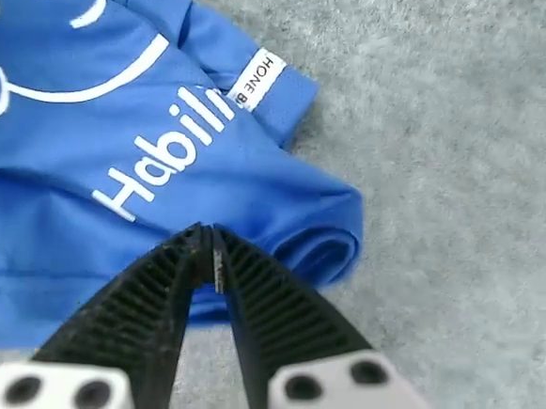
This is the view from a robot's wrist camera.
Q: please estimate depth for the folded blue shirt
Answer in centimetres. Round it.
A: 15 centimetres
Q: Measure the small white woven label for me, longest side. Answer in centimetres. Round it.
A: 2 centimetres
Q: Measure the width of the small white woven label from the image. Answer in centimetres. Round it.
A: 1 centimetre
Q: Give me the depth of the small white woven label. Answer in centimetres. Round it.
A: 15 centimetres
